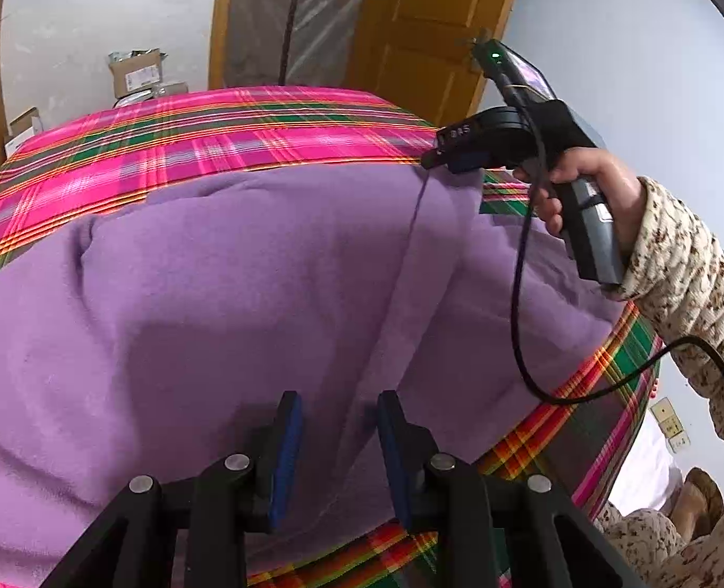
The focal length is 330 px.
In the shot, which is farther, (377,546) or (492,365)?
(492,365)

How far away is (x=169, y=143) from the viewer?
29.6 cm

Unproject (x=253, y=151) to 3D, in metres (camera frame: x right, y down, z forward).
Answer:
(-0.111, -0.152, 0.304)

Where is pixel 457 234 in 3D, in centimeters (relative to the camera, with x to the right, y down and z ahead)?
(7.2, -4.5, 23.1)

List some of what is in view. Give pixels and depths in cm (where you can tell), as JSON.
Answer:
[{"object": "black cable", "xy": [515, 314]}, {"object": "purple fleece garment", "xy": [218, 304], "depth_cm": 12.9}]

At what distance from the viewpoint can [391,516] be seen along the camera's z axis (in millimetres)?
111

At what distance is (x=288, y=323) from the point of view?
142 mm

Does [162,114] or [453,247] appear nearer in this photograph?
[453,247]

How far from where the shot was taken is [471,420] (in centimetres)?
14.8

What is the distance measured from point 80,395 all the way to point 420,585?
0.160 metres

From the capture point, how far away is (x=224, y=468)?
0.226 ft

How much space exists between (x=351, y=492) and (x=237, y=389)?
0.063 metres

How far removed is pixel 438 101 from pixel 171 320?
4.211 ft

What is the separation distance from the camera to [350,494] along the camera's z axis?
11.2 cm

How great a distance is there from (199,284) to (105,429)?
7.5 cm

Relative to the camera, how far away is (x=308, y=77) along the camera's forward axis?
1561 mm

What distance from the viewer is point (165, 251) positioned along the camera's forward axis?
0.130 metres

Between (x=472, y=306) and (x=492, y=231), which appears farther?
(x=492, y=231)
